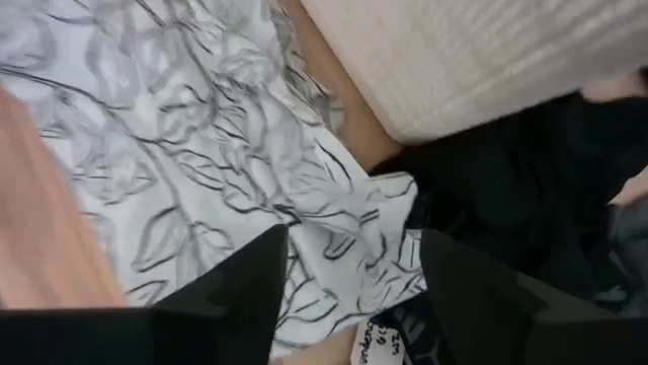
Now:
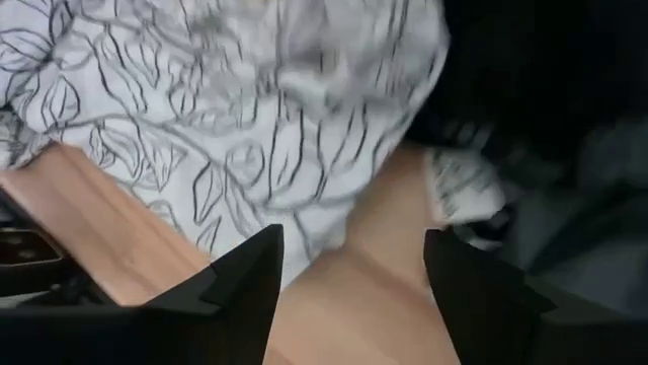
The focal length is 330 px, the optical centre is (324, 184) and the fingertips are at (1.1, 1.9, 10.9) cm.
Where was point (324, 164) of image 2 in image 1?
[290, 306]
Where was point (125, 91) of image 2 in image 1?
[112, 75]
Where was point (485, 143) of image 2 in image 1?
[418, 333]
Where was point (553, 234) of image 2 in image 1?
out of view
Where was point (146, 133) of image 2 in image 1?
[115, 132]
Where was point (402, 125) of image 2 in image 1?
[371, 313]
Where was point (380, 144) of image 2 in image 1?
[345, 319]
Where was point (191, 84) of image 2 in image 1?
[193, 118]
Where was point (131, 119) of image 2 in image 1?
[104, 107]
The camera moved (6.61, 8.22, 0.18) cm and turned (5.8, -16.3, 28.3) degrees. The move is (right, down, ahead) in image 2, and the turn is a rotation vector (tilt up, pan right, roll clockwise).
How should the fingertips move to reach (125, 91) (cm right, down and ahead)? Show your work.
Match in image 1: (112, 75)
Lens distortion: small
Without the rotation = (112, 75) rotated by (-5.8, 16.3, -28.3) degrees = (212, 197)
Disparity in y = 197 - 91 = 106 px
Pixels from centre = 197 - 184 = 13 px
Depth = (focal length * move down - pixels from centre * move ahead) / disparity = (330 * 8.22 - 13 * 0.18) / 106 = (2712.6 - 2.34) / 106 = 2710.26 / 106 = 25.6 cm
Right of the camera ~ -15.6 cm
Down from the camera ~ -7.3 cm
Offset = (right, down, depth) - fingertips = (-15.6, -7.3, 25.6) - (1.1, 1.9, 10.9) = (-16.7, -9.2, 14.7) cm
Would closing now pinch that exact spot? no
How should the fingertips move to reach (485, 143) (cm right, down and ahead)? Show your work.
Match in image 1: (418, 333)
Lens distortion: small
Without the rotation = (418, 333) rotated by (-5.8, 16.3, -28.3) degrees = (624, 300)
Disparity in y = 300 - 143 = 157 px
Pixels from centre = 300 - 184 = 116 px
Depth = (focal length * move down - pixels from centre * move ahead) / disparity = (330 * 8.22 - 116 * 0.18) / 157 = (2712.6 - 20.88) / 157 = 2691.72 / 157 = 17.1 cm
Right of the camera = (x - centre x) * depth / focal length = (485 - 324) * 17.1 / 330 = 8.3 cm
Down from the camera = (y - centre y) * depth / focal length = (143 - 184) * 17.1 / 330 = -2.1 cm
Offset = (right, down, depth) - fingertips = (8.3, -2.1, 17.1) - (1.1, 1.9, 10.9) = (7.2, -4.0, 6.2) cm
Would closing now pinch that exact spot? no
